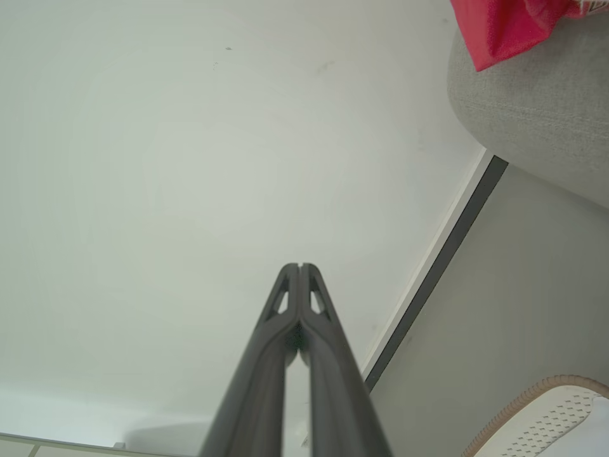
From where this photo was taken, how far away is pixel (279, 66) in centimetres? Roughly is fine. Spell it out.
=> Fifty-four centimetres.
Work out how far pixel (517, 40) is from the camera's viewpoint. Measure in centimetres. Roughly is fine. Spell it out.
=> Twenty centimetres.
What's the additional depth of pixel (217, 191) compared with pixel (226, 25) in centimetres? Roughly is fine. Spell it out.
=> Twelve centimetres.
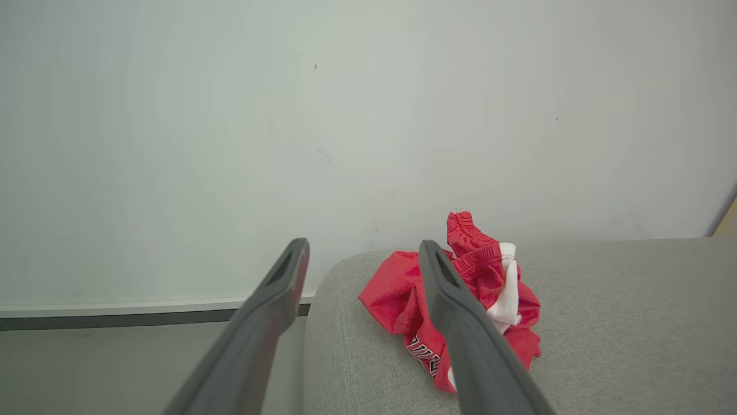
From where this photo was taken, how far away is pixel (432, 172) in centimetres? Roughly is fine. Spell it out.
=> Sixty-four centimetres.
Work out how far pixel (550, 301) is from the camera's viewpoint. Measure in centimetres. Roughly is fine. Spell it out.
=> Thirty-one centimetres.
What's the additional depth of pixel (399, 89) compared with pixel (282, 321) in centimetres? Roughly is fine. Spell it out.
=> Forty-six centimetres.
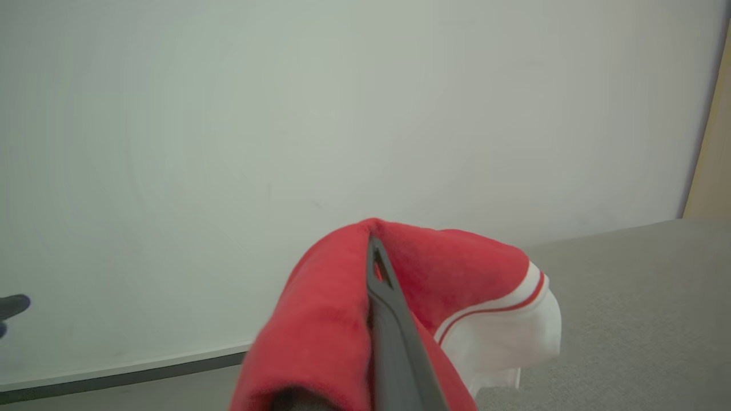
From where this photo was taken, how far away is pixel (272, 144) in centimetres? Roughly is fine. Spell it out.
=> Sixty-three centimetres.
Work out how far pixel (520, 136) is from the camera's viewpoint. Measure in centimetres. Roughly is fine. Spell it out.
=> Seventy-four centimetres.
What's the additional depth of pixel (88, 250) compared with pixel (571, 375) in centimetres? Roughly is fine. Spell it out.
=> Thirty-four centimetres.
